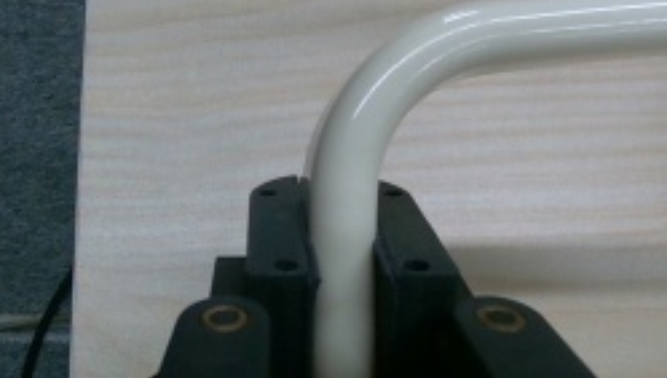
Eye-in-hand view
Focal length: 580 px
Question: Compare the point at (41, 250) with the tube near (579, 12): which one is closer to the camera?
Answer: The tube near (579, 12).

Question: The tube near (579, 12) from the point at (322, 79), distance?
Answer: 9.8 cm.

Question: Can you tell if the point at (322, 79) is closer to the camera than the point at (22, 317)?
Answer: Yes.

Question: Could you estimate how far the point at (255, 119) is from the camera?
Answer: 17.1 cm.

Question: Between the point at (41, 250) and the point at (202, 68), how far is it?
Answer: 66.3 cm.

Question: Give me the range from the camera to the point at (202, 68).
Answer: 17.3 cm.

